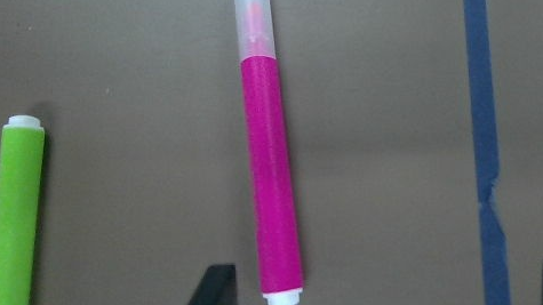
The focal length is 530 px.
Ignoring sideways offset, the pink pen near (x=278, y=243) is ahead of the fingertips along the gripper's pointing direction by 4.1 centimeters.
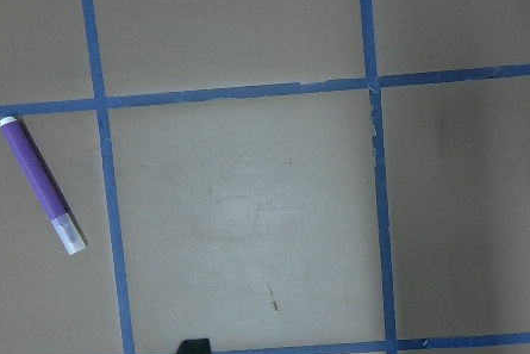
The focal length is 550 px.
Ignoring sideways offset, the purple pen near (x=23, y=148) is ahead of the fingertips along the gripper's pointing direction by 33.1 centimeters.
